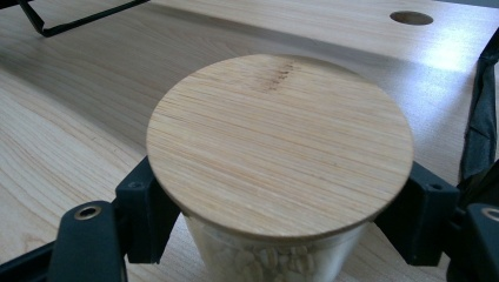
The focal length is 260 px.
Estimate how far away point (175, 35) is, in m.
0.307
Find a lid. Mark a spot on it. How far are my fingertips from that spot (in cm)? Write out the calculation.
Where the fingertips would meet: pixel (269, 160), depth ≈ 11.2 cm
Lid: pixel (279, 143), depth ≈ 5.4 cm
Ahead = object depth - fingertip depth = 5.4 - 11.2 = -5.8 cm
Right of the fingertips ≈ -0.2 cm
Down from the fingertips ≈ -0.8 cm
Distance = √(ahead² + right² + down²) = √((-5.8)² + (-0.2)² + (-0.8)²) = 5.9 cm
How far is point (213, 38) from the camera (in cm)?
29.8
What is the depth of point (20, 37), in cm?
32.4
